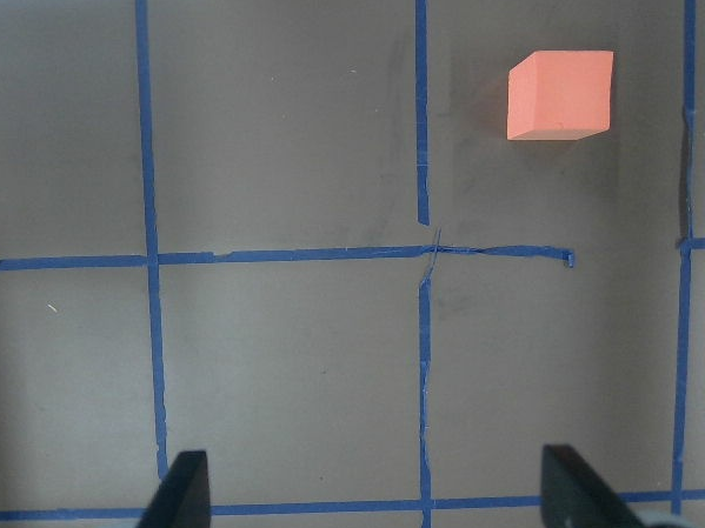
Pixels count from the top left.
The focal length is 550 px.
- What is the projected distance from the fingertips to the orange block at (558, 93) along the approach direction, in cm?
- 27.8 cm
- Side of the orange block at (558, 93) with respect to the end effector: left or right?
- right
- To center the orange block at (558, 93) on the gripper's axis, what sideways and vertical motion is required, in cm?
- 16.0 cm right; 16.1 cm up
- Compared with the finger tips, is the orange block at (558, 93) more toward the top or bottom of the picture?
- top
